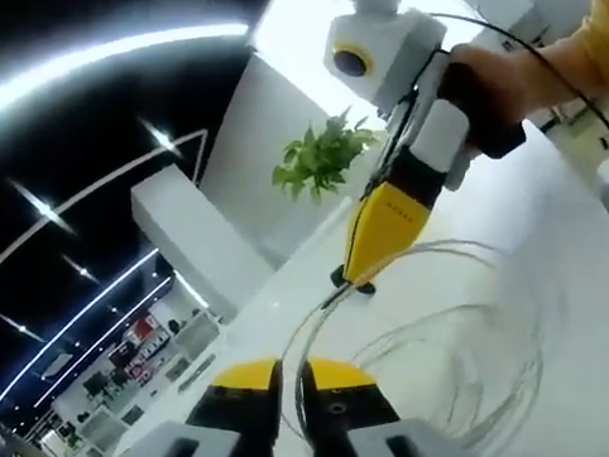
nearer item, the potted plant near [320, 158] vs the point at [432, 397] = The point at [432, 397].
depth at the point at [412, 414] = 0.3 feet.
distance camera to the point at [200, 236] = 9.1 feet.
